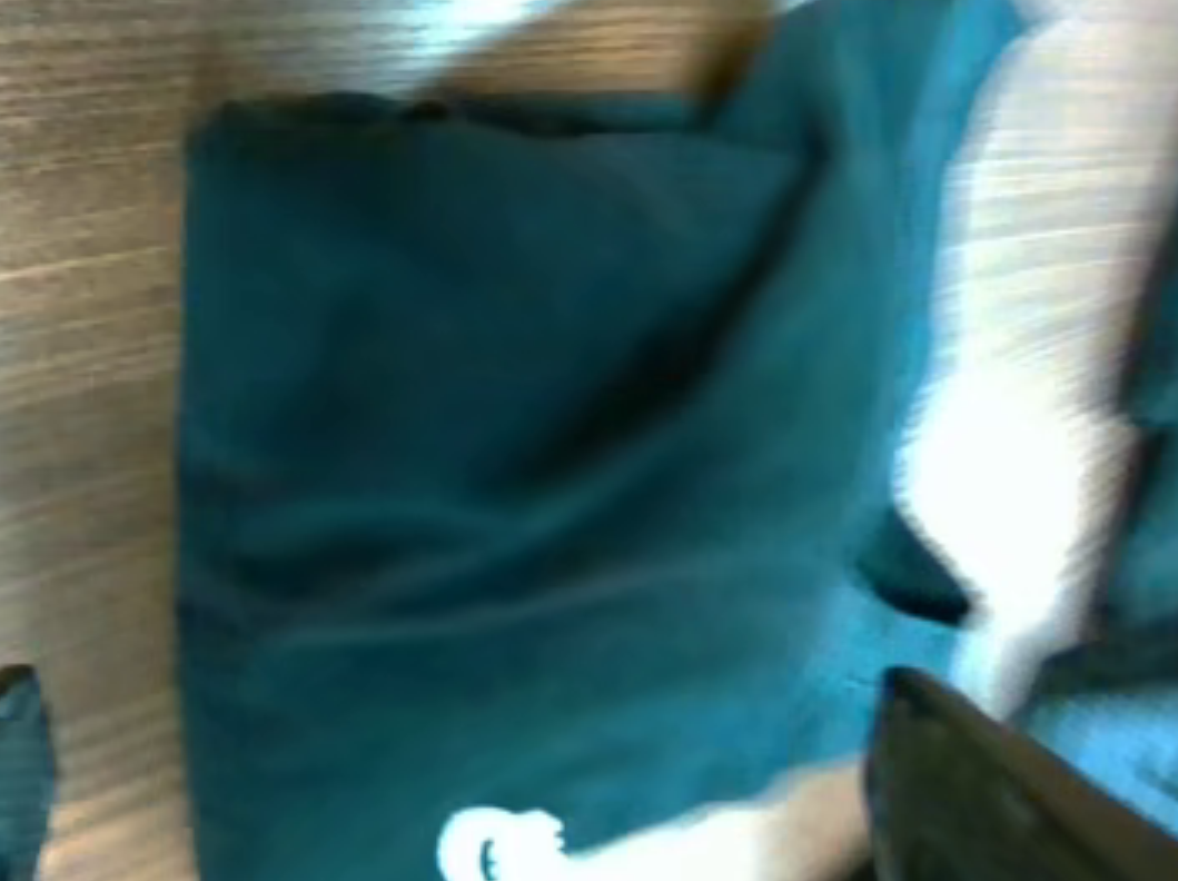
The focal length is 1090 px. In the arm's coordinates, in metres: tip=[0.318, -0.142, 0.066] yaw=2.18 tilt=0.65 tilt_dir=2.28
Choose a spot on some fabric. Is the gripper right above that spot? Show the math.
Fabric: pixel (558, 578)
Going straight down, the gripper lands at: (122, 395)
Offset right in the picture: about 0.056 m
Offset up in the picture: about -0.035 m
Picture right, in the arm's axes = (cos(yaw), sin(yaw)) = (cos(2.18), sin(2.18)) = (-0.572, 0.820)
Picture up, in the arm's axes = (-sin(yaw), cos(yaw)) = (-0.820, -0.572)
Move = offset right * picture right + offset up * picture up = 0.056 * (-0.572, 0.820) + (-0.035) * (-0.820, -0.572) = (-0.003, 0.066) m
New position = tip + move = (0.318, -0.142) + (-0.003, 0.066) = (0.315, -0.076) m
Distance to move = sqrt((-0.003)^2 + 0.066^2) = 0.066 m
Lined up (within 0.02 m)? 0.066 >= 0.02, so no
